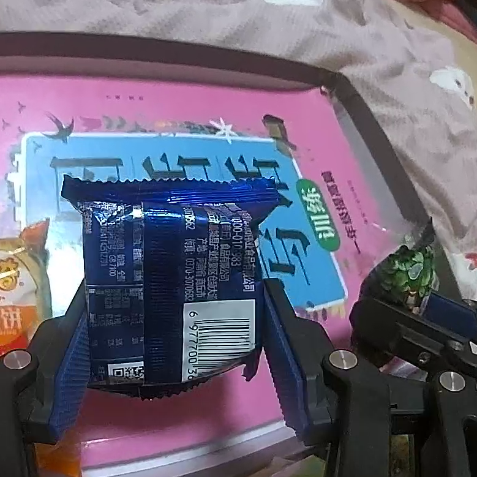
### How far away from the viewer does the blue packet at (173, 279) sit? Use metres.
0.101 m

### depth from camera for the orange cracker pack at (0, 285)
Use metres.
0.120 m

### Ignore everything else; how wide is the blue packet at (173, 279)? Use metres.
0.050 m

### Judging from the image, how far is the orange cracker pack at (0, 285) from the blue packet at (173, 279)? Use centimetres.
6.6 cm

